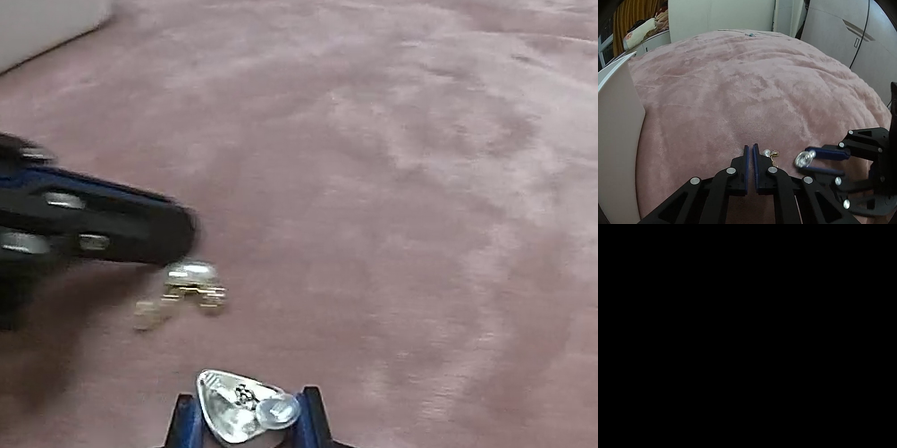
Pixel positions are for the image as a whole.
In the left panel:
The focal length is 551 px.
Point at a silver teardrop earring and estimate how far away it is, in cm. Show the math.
Pixel: (247, 422)
Edge pixels: (199, 401), (287, 430)
Size in pixels = sqrt((287 - 199)^2 + (430 - 401)^2) = 93 px
Actual size ≈ 2.1 cm
Distance from the camera = focal length * actual size / size in pixels = 551 * 2.1 / 93 = 12.4 cm
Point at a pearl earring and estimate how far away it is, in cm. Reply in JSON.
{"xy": [184, 290], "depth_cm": 15.1}
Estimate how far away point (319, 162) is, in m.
0.186
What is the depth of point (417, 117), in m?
0.205
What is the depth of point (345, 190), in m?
0.176
